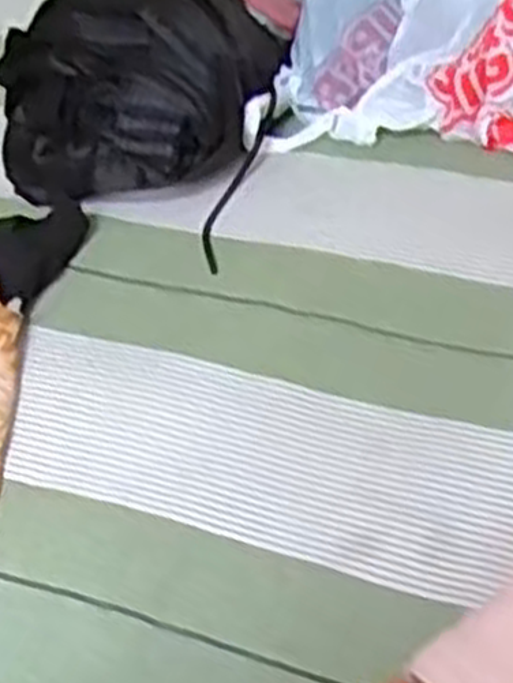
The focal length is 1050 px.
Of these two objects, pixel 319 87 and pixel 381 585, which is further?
pixel 319 87

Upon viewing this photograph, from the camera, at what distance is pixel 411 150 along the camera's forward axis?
0.768m

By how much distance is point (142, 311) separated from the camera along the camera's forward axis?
674 mm

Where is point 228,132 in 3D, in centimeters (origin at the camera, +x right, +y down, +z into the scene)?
(-1.8, -14.1, 73.9)

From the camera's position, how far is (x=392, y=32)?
2.521 ft

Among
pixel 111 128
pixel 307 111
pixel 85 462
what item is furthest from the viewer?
pixel 307 111

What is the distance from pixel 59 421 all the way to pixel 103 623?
14.0 cm

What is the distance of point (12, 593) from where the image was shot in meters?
0.531

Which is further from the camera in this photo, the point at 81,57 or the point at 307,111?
the point at 307,111

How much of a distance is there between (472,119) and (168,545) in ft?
1.284

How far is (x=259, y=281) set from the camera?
677 millimetres

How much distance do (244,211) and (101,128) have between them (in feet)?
0.362

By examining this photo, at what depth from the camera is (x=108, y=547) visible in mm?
536

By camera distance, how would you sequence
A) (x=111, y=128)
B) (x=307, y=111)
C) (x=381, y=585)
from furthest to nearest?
(x=307, y=111)
(x=111, y=128)
(x=381, y=585)

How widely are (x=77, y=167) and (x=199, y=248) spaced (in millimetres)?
110

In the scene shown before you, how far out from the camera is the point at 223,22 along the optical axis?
76.1 cm

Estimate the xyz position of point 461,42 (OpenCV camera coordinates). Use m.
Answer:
(0.142, -0.205, 0.741)

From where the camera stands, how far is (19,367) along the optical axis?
0.633 metres

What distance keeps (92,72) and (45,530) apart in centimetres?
32.6

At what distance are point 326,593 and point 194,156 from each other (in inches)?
13.43

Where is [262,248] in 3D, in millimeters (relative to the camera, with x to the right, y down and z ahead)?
(5, -59, 697)

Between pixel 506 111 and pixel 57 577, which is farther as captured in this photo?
pixel 506 111

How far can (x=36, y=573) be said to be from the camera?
544mm
